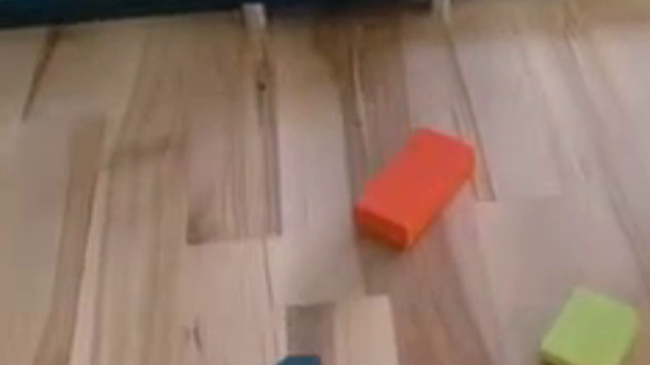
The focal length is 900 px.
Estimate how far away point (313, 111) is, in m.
0.470
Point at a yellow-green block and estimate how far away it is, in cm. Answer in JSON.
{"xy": [590, 335], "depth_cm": 35.4}
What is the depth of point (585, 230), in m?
0.414
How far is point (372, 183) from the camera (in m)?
0.413
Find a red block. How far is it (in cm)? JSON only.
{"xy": [416, 183], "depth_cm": 41.5}
